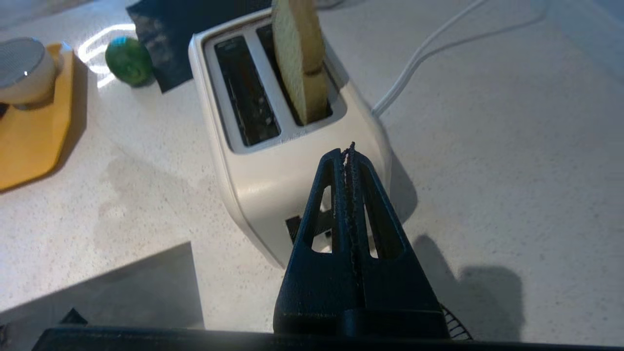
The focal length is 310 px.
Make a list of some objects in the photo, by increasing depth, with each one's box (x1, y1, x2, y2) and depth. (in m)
bread slice: [272, 0, 328, 125], 0.205 m
white toaster: [189, 9, 391, 267], 0.225 m
white power cord: [371, 0, 487, 117], 0.446 m
green lime: [105, 37, 152, 86], 0.486 m
yellow tray: [0, 43, 75, 191], 0.496 m
white bowl: [0, 38, 56, 105], 0.501 m
black cloth: [127, 0, 271, 93], 0.592 m

